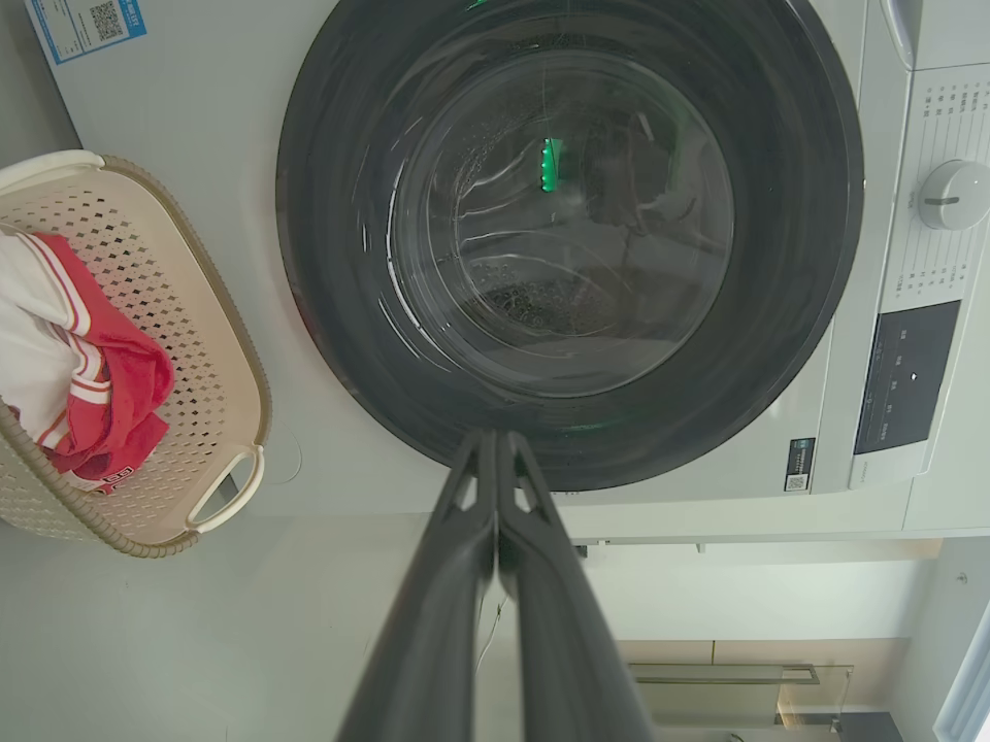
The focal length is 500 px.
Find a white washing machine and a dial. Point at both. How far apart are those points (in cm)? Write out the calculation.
White washing machine: pixel (184, 93), depth ≈ 42.0 cm
Dial: pixel (952, 195), depth ≈ 40.7 cm
Difference across the image ≈ 66.1 cm
Depth difference = 42.0 - 40.7 = 1.3 cm
Distance = √(difference across the image² + depth difference²) = √(66.1² + 1.3²) = 66.1 cm
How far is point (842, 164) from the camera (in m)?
0.370
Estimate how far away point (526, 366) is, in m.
0.513
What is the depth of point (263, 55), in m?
0.404
